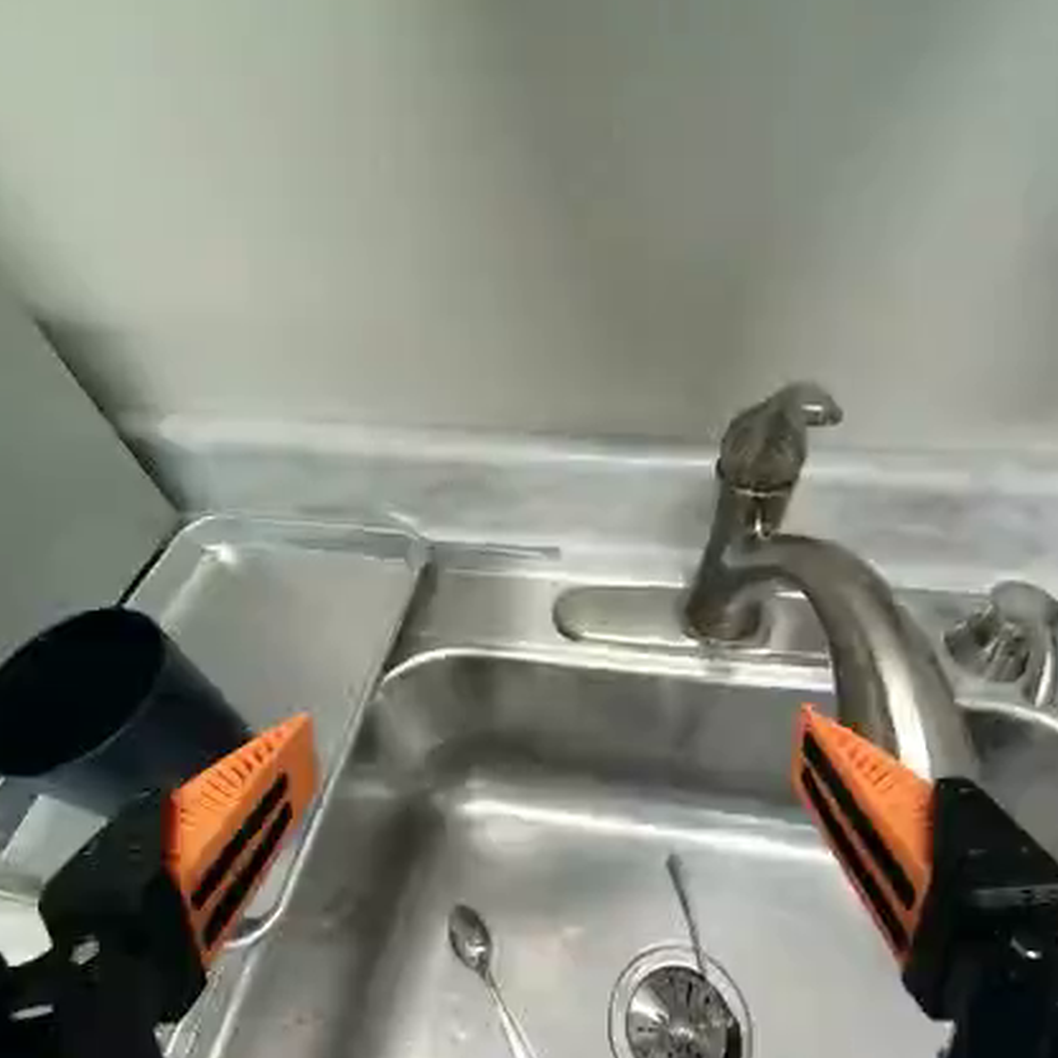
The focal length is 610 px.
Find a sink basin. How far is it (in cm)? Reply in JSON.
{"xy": [553, 848], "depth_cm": 57.0}
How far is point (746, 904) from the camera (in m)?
0.532
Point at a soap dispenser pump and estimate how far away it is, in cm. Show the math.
Position in the image: (1008, 637)
Endpoints: (987, 686), (1035, 588)
Apparent span = √((1035 − 987)² + (686 − 588)²) = 109 px
Physical span ≈ 7.8 cm
Depth = focal length × physical span ÷ apparent span = 610 × 7.8 ÷ 109 = 43.7 cm
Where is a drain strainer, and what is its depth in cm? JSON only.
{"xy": [682, 1026], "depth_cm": 48.3}
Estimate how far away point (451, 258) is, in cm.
39.7
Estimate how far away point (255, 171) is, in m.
0.372
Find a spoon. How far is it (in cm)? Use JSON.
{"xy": [499, 998], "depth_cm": 50.1}
